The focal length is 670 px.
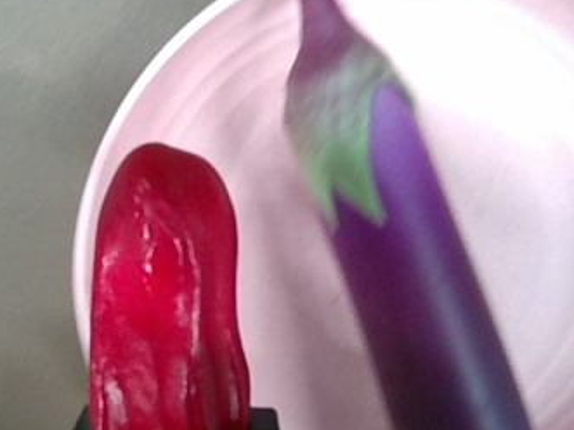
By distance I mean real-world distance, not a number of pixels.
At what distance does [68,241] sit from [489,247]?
0.14 meters

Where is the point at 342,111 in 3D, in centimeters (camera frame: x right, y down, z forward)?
(1.4, -2.7, 17.9)

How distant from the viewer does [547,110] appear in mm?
225

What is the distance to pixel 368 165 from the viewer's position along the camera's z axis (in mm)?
177

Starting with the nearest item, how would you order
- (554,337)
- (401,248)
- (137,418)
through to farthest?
(137,418) → (401,248) → (554,337)

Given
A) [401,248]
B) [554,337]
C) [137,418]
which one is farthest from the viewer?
[554,337]

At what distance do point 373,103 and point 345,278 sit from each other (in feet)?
0.16

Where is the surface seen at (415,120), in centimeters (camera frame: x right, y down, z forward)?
(3.4, -2.5, 18.3)

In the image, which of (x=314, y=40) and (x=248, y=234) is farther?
(x=248, y=234)

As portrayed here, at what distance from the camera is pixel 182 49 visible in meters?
0.20

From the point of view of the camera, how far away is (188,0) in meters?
0.22

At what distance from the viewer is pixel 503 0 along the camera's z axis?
21.1 cm

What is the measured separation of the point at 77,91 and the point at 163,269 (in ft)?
0.37

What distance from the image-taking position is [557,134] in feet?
0.75

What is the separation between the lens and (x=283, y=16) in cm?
20.7

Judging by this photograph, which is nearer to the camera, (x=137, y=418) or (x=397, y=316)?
(x=137, y=418)

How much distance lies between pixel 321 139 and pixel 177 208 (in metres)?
0.06

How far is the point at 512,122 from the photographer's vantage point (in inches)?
8.89

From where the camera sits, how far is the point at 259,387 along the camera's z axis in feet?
0.76

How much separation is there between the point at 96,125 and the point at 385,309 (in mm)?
112

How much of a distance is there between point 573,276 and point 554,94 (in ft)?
0.20

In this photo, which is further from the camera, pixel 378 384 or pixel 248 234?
pixel 248 234

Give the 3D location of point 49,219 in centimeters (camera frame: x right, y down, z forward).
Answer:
(-8.1, 0.1, 22.3)
